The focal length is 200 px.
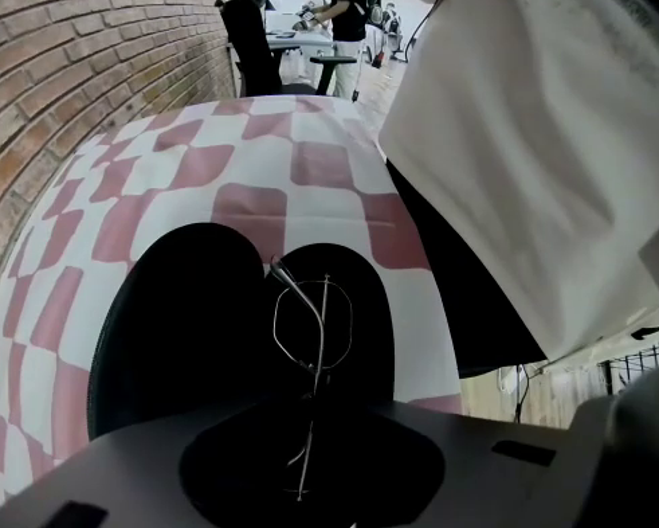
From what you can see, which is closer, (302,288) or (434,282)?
(302,288)

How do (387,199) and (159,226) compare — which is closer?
(159,226)

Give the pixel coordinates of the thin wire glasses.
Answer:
(310, 323)

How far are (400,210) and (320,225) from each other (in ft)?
0.290

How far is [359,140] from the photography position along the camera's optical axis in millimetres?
260

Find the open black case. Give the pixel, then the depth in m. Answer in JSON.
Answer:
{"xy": [176, 343], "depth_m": 0.100}

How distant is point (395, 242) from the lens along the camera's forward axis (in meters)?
0.183

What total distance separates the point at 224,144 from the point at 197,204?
0.362 ft

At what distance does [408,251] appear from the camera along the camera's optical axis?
181 millimetres

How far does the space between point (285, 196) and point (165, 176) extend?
0.486ft

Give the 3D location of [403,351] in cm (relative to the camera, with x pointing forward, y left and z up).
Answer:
(13.6, -5.5, -6.2)

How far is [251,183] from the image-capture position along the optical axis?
190mm

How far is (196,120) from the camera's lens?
254 millimetres

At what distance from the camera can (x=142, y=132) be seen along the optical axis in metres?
0.236

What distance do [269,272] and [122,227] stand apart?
0.555 ft

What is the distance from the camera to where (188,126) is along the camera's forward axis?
24.2 centimetres

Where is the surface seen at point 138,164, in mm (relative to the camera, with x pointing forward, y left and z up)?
(191, 246, 142)

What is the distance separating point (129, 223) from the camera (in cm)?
14.6

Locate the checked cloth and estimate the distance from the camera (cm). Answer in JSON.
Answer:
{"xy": [275, 168], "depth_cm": 20.6}

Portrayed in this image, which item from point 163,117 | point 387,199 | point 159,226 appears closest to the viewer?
point 159,226
